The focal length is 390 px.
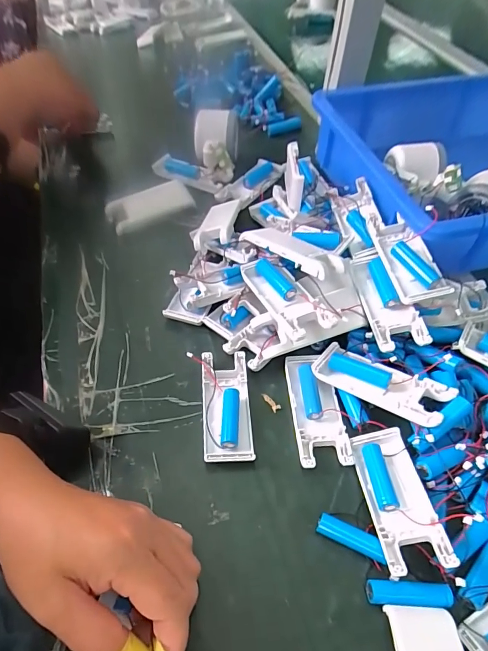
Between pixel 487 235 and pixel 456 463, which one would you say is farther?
pixel 487 235

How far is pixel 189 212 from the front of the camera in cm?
50.8

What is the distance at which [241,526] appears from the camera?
262mm

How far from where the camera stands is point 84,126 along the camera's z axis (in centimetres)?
59.7

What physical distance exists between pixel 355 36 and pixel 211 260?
35.3 centimetres

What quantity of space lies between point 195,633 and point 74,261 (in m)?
0.388

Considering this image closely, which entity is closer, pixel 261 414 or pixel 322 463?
pixel 322 463

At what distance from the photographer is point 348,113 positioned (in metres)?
0.557

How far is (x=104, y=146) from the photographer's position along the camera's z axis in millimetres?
655

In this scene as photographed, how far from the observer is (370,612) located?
0.750ft

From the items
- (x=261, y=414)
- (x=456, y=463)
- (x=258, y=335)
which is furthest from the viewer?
(x=258, y=335)

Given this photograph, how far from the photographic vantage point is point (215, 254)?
45.5cm

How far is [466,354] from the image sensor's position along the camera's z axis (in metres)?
0.345

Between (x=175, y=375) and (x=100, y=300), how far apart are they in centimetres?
12.6

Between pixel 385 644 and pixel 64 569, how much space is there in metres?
0.199

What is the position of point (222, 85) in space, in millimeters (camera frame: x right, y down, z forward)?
(-37, -356, 687)

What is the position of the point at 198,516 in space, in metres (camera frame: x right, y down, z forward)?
(-0.034, 0.141, 0.266)

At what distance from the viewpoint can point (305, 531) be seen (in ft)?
0.861

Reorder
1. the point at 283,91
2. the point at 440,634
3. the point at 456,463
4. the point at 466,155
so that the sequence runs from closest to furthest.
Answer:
the point at 440,634 → the point at 456,463 → the point at 466,155 → the point at 283,91

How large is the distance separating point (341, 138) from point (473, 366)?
0.314 metres

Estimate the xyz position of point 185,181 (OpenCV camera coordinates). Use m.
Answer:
(-0.080, -0.179, 0.554)

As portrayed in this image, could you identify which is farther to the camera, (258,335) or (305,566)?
(258,335)

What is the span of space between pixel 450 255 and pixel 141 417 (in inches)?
12.80
